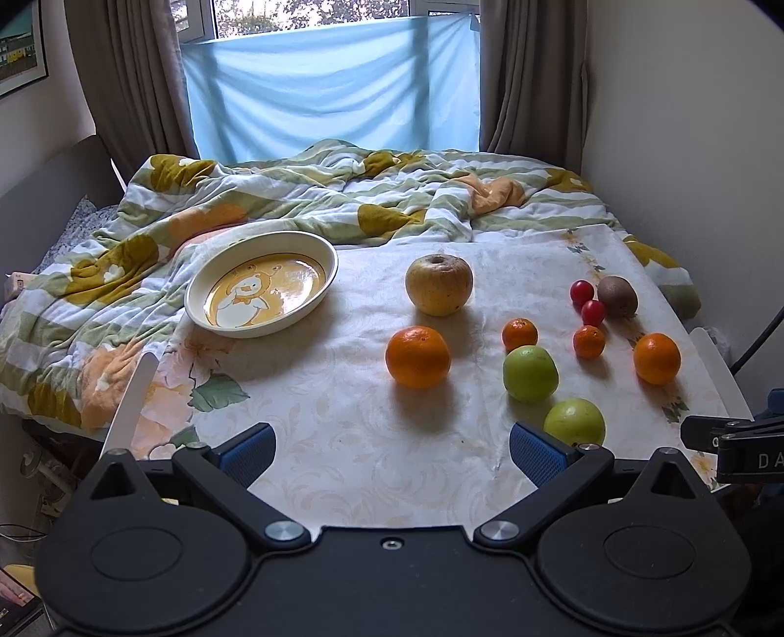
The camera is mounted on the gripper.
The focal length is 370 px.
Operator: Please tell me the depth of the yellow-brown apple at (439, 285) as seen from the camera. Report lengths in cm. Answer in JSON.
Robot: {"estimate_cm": 35.2}
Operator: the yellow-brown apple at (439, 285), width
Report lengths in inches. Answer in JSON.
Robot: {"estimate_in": 2.7}
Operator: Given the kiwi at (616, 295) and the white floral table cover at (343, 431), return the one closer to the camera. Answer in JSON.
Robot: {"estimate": "white floral table cover"}
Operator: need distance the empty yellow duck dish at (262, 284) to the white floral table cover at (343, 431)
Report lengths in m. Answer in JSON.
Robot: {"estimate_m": 0.235}
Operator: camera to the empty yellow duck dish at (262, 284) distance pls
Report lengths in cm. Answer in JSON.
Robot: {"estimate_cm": 43.7}
